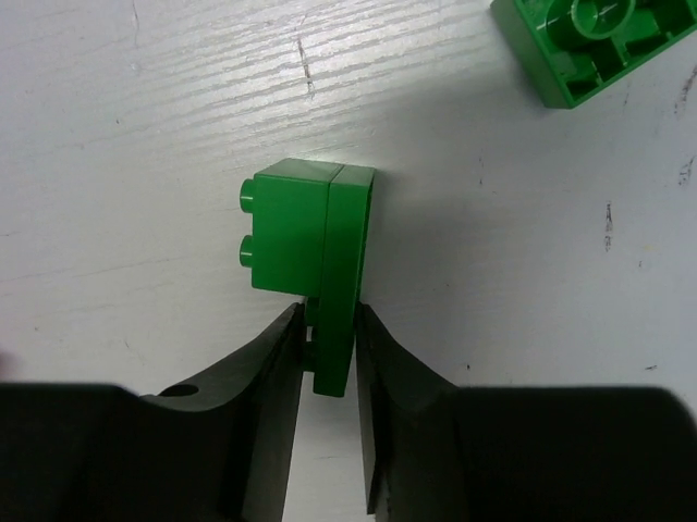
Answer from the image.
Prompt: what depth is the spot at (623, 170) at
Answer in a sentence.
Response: From the viewpoint of this photo, the spot at (623, 170) is 125 millimetres away.

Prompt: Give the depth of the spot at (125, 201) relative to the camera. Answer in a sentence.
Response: The image puts the spot at (125, 201) at a depth of 145 millimetres.

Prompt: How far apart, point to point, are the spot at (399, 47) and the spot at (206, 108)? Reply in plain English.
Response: Straight-line distance, the spot at (399, 47) to the spot at (206, 108): 61 millimetres.

